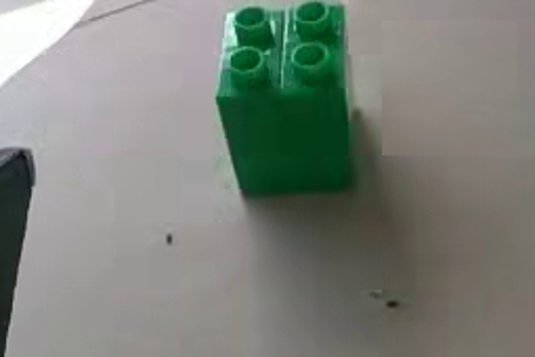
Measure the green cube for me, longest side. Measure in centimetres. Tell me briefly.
The real-world length of the green cube comes to approximately 4.7 centimeters.
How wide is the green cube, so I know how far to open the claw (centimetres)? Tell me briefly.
Width-wise, the green cube comes in at 3.0 centimeters.
